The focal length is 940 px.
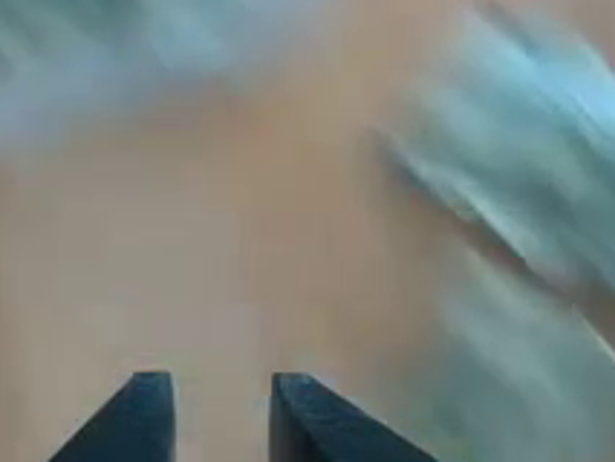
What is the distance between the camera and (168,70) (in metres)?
0.167

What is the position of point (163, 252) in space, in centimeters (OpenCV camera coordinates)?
(-2.5, 0.4, 16.3)

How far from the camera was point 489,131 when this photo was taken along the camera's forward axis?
0.152m

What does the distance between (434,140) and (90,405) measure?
72 mm

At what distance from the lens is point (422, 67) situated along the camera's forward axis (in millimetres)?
162

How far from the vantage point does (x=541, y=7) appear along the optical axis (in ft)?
0.530

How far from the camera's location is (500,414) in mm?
142

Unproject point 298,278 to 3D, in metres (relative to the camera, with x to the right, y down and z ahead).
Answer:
(-0.002, 0.008, 0.159)

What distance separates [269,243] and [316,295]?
1.2cm

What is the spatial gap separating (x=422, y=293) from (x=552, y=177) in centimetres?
2.6

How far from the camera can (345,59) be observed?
6.48 inches

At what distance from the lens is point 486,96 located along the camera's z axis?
154 mm

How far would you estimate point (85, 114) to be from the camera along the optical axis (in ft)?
0.556

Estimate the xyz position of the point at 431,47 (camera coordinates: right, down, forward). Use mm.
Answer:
(20, -30, 163)

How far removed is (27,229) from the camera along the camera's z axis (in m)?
0.167

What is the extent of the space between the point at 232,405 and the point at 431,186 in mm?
48

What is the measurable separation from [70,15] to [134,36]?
0.012 meters
